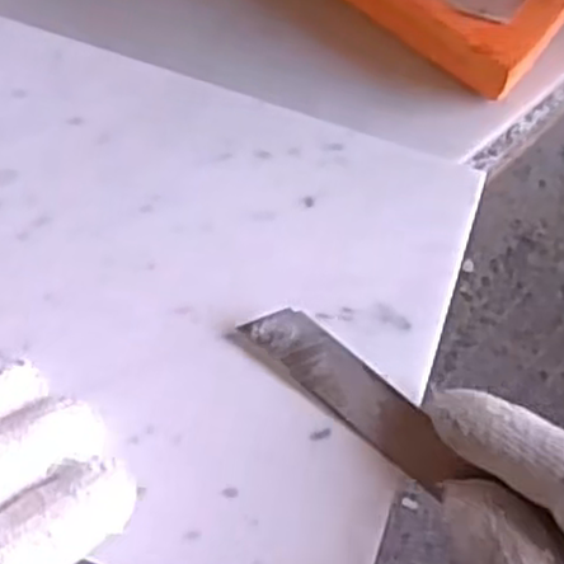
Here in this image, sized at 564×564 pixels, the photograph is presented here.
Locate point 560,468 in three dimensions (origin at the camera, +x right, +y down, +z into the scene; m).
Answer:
(0.074, 0.049, 0.250)

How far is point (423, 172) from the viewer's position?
30.1 cm

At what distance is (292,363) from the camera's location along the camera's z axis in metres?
0.284

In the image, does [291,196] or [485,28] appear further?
[485,28]

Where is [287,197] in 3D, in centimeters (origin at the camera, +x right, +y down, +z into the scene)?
(0.2, -2.8, 29.8)

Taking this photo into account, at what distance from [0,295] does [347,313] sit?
10.9cm

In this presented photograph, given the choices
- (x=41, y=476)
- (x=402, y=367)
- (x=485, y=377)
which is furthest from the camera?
(x=485, y=377)

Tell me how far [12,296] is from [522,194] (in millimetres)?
993

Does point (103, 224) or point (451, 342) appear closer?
point (103, 224)

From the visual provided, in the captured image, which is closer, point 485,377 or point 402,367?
point 402,367

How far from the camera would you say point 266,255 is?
0.963ft

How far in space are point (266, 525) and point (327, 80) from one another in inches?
6.68

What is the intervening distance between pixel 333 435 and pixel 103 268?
8.8 centimetres

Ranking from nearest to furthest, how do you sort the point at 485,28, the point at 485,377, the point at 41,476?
1. the point at 41,476
2. the point at 485,28
3. the point at 485,377

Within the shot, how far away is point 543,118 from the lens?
0.376m

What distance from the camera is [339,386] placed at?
28.2 cm

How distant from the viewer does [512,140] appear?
0.372m

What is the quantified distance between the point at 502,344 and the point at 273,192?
92.5cm

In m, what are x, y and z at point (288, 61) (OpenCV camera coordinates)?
(0.003, -0.087, 0.357)

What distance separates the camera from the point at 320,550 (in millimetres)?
277

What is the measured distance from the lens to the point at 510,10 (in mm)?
336

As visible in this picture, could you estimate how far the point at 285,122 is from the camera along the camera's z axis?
0.303 meters

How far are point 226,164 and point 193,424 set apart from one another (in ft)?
0.272
